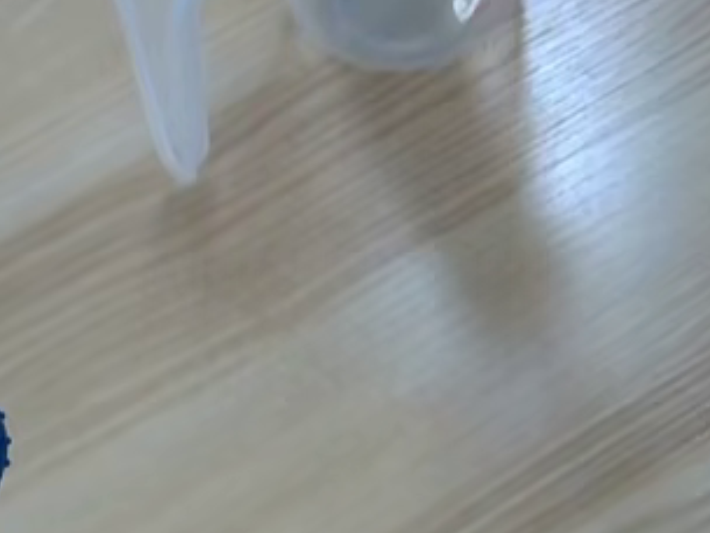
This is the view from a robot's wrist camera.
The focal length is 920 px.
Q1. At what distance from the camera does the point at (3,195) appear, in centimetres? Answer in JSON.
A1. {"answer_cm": 29.6}

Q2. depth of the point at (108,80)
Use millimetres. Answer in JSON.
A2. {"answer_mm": 311}

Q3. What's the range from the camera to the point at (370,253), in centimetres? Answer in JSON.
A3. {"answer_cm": 26.9}

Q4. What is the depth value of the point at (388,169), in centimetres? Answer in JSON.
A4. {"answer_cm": 28.0}

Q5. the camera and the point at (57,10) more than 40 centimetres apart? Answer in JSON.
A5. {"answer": false}

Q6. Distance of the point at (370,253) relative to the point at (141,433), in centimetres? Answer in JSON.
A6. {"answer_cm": 8.3}

